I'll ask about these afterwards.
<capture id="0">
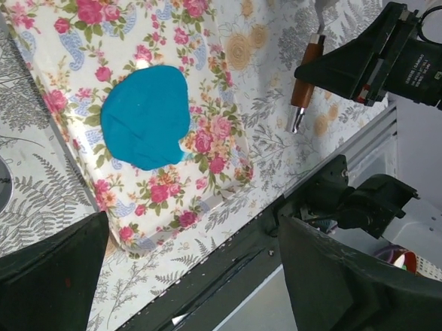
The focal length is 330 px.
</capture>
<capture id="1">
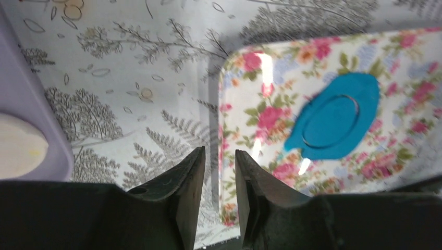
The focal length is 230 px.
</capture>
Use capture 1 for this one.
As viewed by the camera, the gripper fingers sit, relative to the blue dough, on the left.
